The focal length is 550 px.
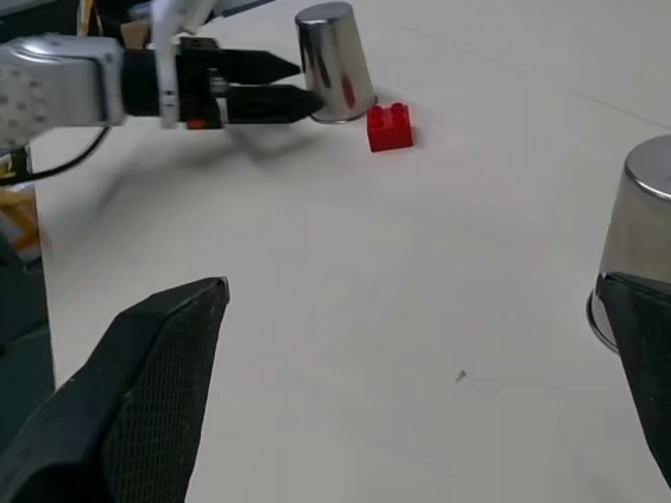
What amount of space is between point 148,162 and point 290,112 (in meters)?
0.13

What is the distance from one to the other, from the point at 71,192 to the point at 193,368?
1.349 feet

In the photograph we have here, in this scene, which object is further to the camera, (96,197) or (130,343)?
(96,197)

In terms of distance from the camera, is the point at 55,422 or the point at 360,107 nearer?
the point at 55,422

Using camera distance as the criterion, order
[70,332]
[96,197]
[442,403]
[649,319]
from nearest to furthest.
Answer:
[649,319] < [442,403] < [70,332] < [96,197]

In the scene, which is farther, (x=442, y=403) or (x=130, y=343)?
(x=442, y=403)

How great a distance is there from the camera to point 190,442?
0.08 meters

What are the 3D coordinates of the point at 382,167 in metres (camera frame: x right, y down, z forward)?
(0.033, -0.059, 0.383)

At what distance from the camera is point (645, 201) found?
0.631 feet

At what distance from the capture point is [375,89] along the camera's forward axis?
1.579ft

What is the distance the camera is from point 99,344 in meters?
0.07

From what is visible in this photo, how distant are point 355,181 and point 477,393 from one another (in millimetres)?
186

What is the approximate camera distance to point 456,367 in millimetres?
244

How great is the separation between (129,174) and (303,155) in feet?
0.48

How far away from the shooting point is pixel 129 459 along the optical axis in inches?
2.46

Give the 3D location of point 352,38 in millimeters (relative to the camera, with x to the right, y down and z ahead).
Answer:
(12, -162, 411)

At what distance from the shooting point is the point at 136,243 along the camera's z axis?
37.3 centimetres

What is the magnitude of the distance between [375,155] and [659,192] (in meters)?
0.23

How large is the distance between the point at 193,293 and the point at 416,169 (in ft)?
0.99

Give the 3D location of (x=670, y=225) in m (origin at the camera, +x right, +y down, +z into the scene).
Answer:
(0.120, -0.010, 0.189)

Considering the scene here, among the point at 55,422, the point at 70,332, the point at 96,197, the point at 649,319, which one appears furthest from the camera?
the point at 96,197

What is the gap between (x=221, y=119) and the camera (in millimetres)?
405

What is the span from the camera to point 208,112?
1.324 feet
